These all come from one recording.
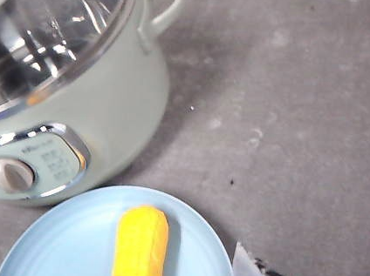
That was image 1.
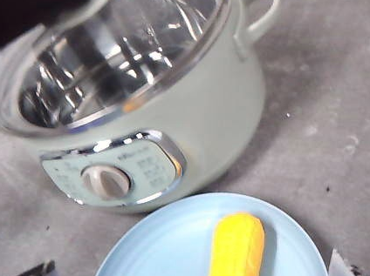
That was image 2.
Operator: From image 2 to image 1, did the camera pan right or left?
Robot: right
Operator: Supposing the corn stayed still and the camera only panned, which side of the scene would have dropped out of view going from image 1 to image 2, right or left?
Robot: right
